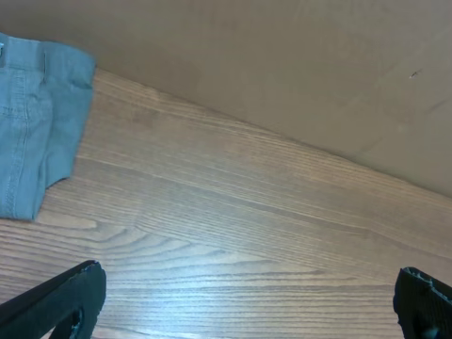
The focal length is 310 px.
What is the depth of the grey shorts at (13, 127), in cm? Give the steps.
Physical span ~ 22.8 cm
Endpoints: (4, 216), (22, 39)
Span in the image = sqrt((22 - 4)**2 + (216 - 39)**2) = 178 px
Depth = focal length * physical span / span in the image = 310 * 22.8 / 178 = 39.7 cm
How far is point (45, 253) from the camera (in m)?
0.373
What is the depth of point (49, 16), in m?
0.428
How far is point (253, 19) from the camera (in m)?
0.397
